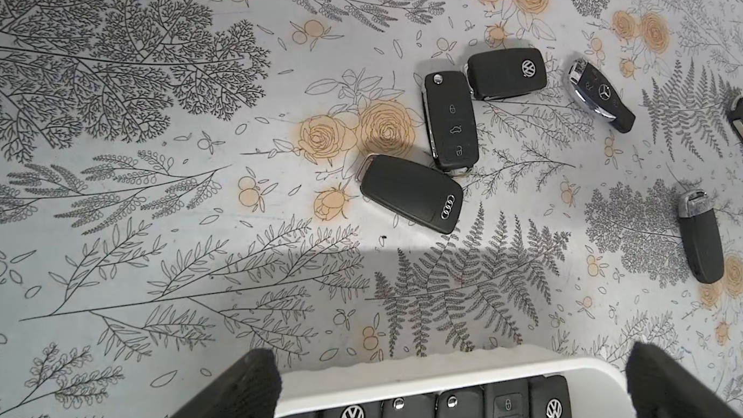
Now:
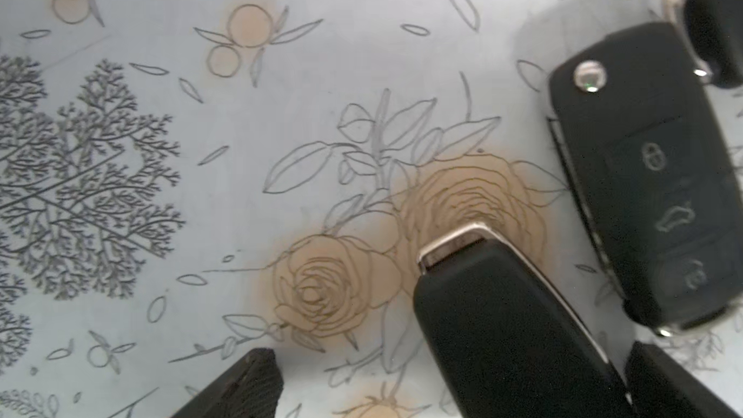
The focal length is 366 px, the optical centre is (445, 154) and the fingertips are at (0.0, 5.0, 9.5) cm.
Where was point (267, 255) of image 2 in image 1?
[300, 118]
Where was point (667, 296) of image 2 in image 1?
[450, 155]
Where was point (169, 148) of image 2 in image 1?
[266, 63]
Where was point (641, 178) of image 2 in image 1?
[447, 113]
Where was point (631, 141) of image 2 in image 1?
[446, 102]
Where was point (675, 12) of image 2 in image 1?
[465, 71]
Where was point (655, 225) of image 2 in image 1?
[449, 130]
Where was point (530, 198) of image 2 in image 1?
[410, 122]
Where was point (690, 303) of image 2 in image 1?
[457, 161]
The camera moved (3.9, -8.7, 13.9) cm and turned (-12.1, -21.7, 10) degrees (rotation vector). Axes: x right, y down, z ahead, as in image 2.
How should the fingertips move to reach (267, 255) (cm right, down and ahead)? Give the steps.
In image 1: (300, 118)
Lens distortion: small
Corrected for the turn = (300, 118) rotated by (12.1, 21.7, -10) degrees = (432, 56)
Disparity in y = 56 - 255 = -199 px
Pixels from centre = 56 - 154 = -98 px
Depth = (focal length · move down - pixels from centre · move ahead) / disparity = (366 · (-8.7) - (-98) · 13.9) / (-199) = (-3184.2 - (-1362.2)) / (-199) = -1822 / (-199) = 9.2 cm
Right of the camera = (x - centre x) · depth / focal length = (267 - 445) · 9.2 / 366 = -4.5 cm
Down from the camera = (y - centre y) · depth / focal length = (255 - 154) · 9.2 / 366 = 2.5 cm
Offset = (right, down, depth) - fingertips = (-4.5, 2.5, 9.2) - (0.0, 5.0, 9.5) = (-4.5, -2.5, -0.3) cm
Between the fingers? no
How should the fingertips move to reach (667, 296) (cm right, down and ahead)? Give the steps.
In image 1: (450, 155)
Lens distortion: small
Corrected for the turn = (450, 155) rotated by (12.1, 21.7, -10) degrees = (591, 59)
Disparity in y = 59 - 296 = -237 px
Pixels from centre = 59 - 154 = -95 px
Depth = (focal length · move down - pixels from centre · move ahead) / disparity = (366 · (-8.7) - (-95) · 13.9) / (-237) = (-3184.2 - (-1320.5)) / (-237) = -1863.7 / (-237) = 7.9 cm
Right of the camera ≈ 4.7 cm
Down from the camera ≈ 2.8 cm
Offset = (right, down, depth) - fingertips = (4.7, 2.8, 7.9) - (0.0, 5.0, 9.5) = (4.7, -2.2, -1.6) cm
Between the fingers? no
